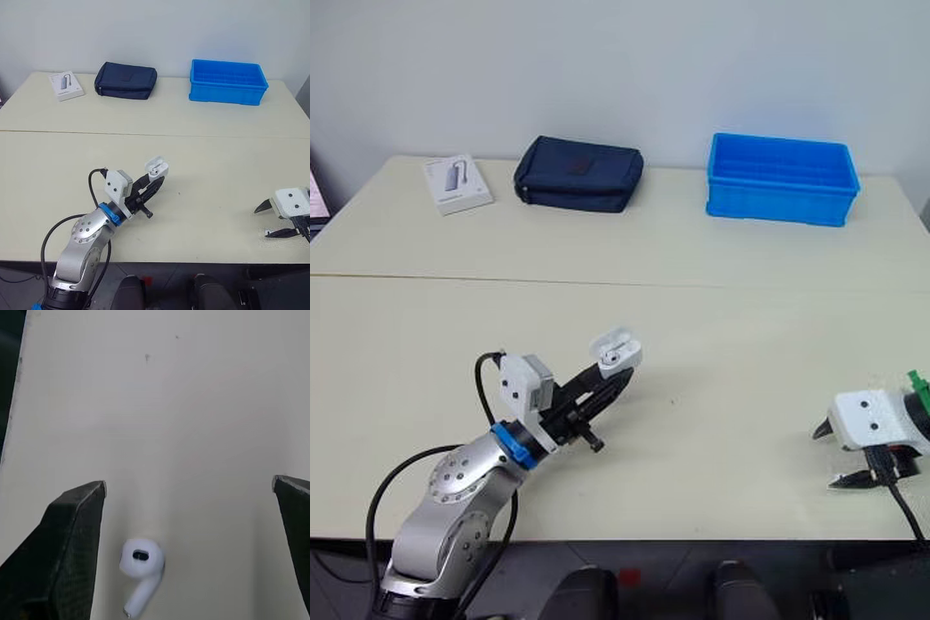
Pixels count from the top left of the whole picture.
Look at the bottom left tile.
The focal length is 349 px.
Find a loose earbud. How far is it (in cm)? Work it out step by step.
Pixel: (140, 571)
Endpoints: (142, 538), (142, 612)
Span in pixels = 612 - 538 = 74 px
Real span: about 2.9 cm
Distance from the camera = focal length * real span / span in pixels = 349 * 2.9 / 74 = 13.7 cm
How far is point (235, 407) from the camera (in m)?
0.15
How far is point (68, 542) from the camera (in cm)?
6.8
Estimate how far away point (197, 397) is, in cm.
14.6
